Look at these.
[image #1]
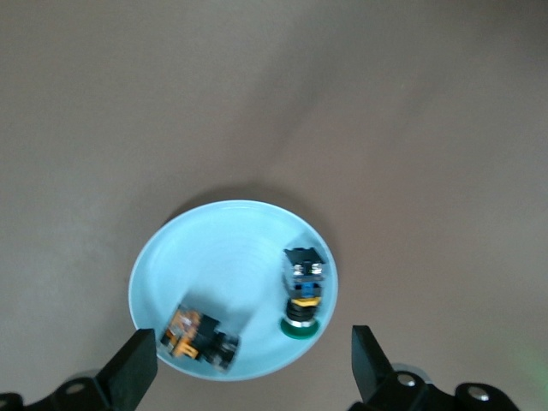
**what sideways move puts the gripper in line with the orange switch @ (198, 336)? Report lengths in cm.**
left 5.9

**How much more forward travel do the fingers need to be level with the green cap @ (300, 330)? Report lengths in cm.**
13.9

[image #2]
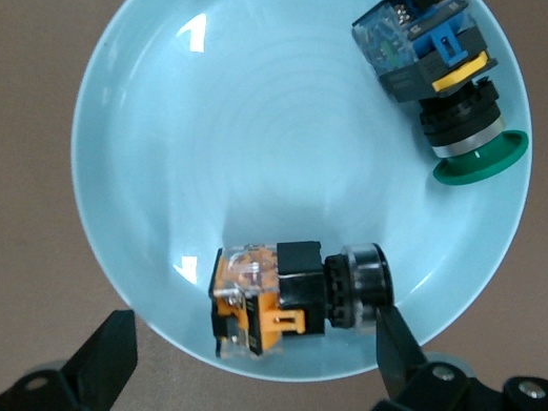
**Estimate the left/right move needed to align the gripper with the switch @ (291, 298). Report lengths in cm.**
right 1.3

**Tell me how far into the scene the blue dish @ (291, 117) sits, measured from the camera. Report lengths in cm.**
17.6

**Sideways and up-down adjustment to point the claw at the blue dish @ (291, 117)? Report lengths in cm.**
right 1.4 and up 8.1

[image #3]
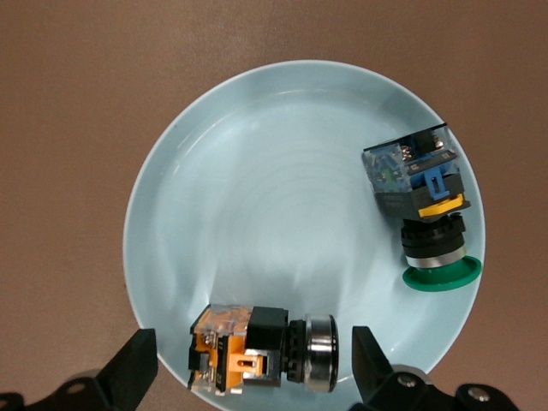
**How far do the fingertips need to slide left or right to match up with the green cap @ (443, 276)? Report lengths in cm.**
right 9.3

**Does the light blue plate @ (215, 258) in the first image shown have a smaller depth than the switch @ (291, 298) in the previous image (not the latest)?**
no

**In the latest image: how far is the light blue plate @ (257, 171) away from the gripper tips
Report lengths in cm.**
8.3

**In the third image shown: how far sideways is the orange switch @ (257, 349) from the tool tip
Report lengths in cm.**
right 0.2

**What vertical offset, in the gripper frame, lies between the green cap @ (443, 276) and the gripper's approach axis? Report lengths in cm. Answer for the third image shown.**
up 2.9

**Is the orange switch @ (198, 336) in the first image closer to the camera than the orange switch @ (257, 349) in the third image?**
no

